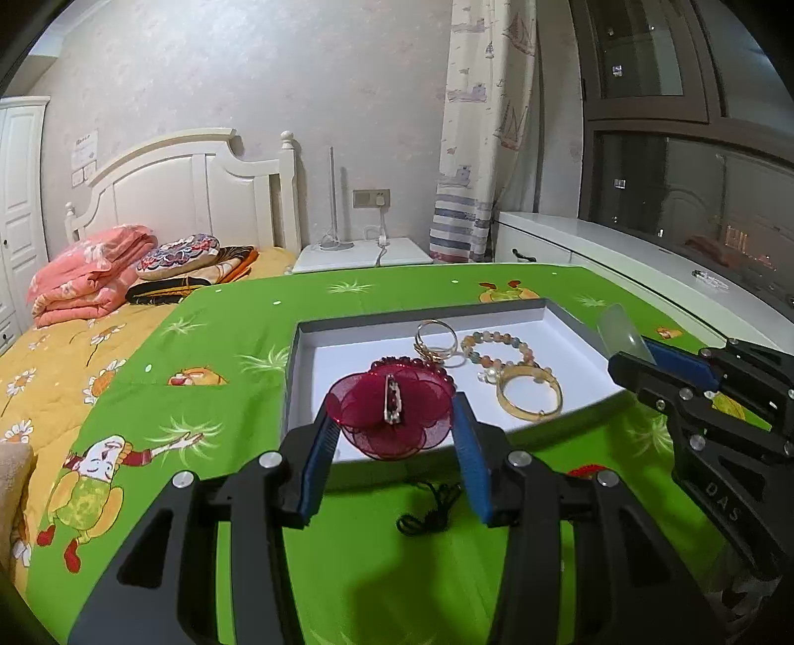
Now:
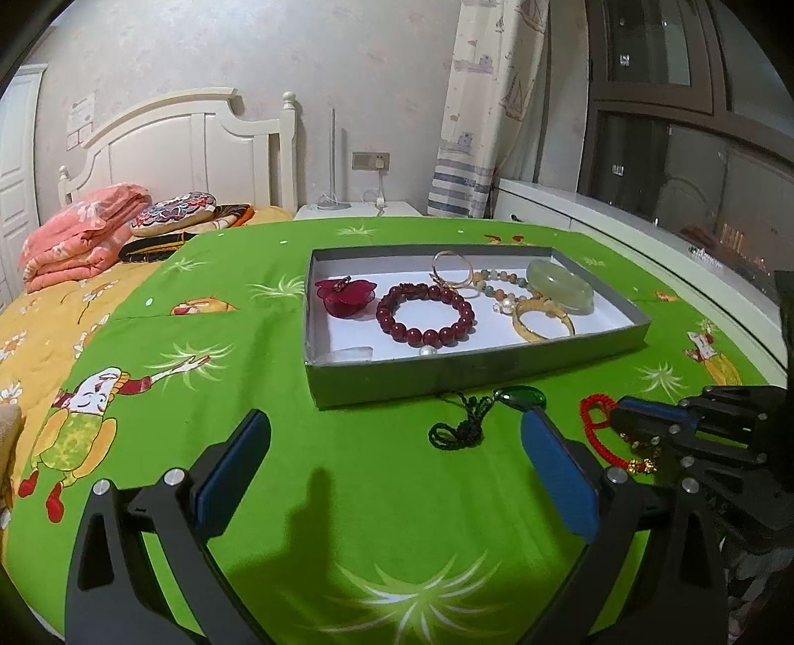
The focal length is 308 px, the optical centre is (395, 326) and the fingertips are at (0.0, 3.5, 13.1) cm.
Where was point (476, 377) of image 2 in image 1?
[448, 462]
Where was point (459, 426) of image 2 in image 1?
[427, 516]
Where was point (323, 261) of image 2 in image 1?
[310, 333]
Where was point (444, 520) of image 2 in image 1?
[404, 600]
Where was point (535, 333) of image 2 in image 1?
[517, 407]
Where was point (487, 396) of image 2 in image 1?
[458, 482]
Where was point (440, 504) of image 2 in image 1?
[402, 586]
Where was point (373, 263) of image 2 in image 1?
[360, 332]
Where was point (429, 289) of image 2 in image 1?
[411, 363]
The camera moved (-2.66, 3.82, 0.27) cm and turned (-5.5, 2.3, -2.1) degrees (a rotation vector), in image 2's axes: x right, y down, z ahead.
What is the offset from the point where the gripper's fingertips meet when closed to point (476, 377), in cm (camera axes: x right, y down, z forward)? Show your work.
Match in image 1: (448, 462)
Lens distortion: too large to triangulate
Depth ≈ 17.9 cm
Right of the camera ≈ 4.8 cm
Down from the camera ≈ 3.1 cm
From the fingertips = (right, down, depth) − fingertips = (4.8, 3.1, 17.9) − (0.0, 3.5, 13.1) = (4.8, -0.4, 4.8) cm
Would closing now pinch that exact spot? no
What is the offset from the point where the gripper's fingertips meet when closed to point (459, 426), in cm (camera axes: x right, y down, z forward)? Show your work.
Match in image 1: (427, 516)
Lens distortion: large, but it mostly cancels out here
Corrected for the turn = (427, 516) rotated by (5.5, -2.3, 2.1) degrees = (407, 478)
Shift in x = 407 − 459 = -52 px
Pixels from centre = 407 − 395 = 12 px
Depth = (focal length × move right − pixels from centre × move ahead) / shift = (308 × (-2.66) − 12 × 0.27) / (-52) = (-819.28 − 3.24) / (-52) = -822.52 / (-52) = 15.8 cm
Right of the camera ≈ 3.5 cm
Down from the camera ≈ 5.4 cm
From the fingertips = (right, down, depth) − fingertips = (3.5, 5.4, 15.8) − (0.0, 3.5, 13.1) = (3.5, 1.9, 2.7) cm
Would closing now pinch that exact spot? no
